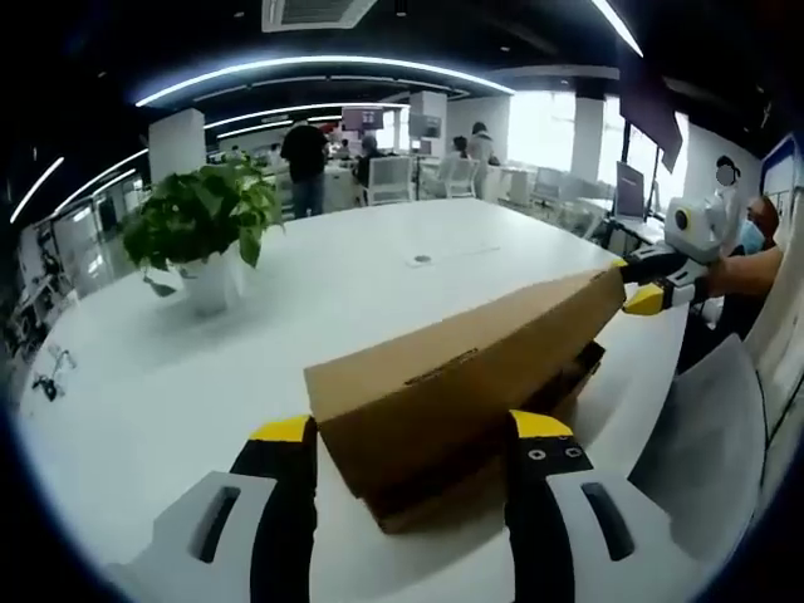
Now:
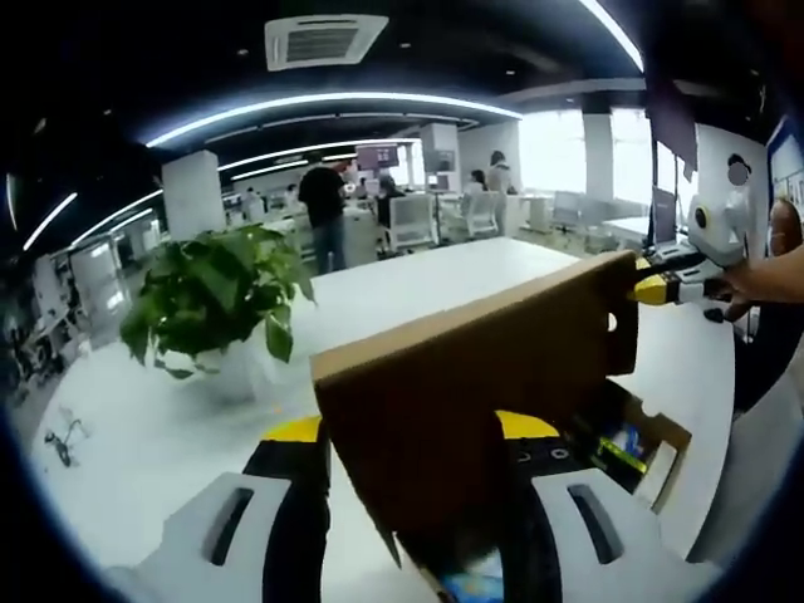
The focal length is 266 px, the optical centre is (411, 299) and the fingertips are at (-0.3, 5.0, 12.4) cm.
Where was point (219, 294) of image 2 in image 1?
[208, 205]
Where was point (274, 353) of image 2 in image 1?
[245, 259]
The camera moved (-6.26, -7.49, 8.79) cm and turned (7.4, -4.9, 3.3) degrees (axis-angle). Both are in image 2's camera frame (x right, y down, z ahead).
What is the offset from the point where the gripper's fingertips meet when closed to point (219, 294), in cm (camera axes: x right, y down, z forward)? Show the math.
Match in image 1: (208, 205)
Lens distortion: too large to triangulate
Estimated depth ~ 24.5 cm
Right of the camera ~ -21.9 cm
Down from the camera ~ -0.6 cm
From the fingertips = (right, down, depth) - fingertips = (-21.9, -0.6, 24.5) - (-0.3, 5.0, 12.4) = (-21.6, -5.6, 12.1) cm
Would closing now pinch that exact spot? no
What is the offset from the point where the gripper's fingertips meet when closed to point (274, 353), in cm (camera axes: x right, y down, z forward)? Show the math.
Match in image 1: (245, 259)
Lens distortion: too large to triangulate
Estimated depth ~ 31.6 cm
Right of the camera ~ -18.3 cm
Down from the camera ~ 7.2 cm
From the fingertips = (right, down, depth) - fingertips = (-18.3, 7.2, 31.6) - (-0.3, 5.0, 12.4) = (-18.0, 2.2, 19.2) cm
Would closing now pinch that exact spot? no
